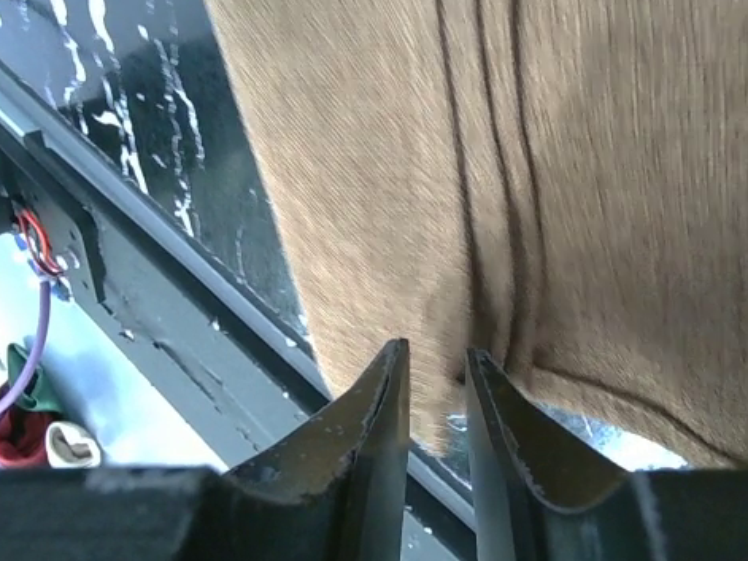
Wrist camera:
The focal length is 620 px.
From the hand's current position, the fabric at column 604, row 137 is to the right.
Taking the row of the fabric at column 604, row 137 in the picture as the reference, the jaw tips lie below it.
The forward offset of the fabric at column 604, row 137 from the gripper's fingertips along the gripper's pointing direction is 0.8cm.
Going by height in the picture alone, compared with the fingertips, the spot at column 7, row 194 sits higher.
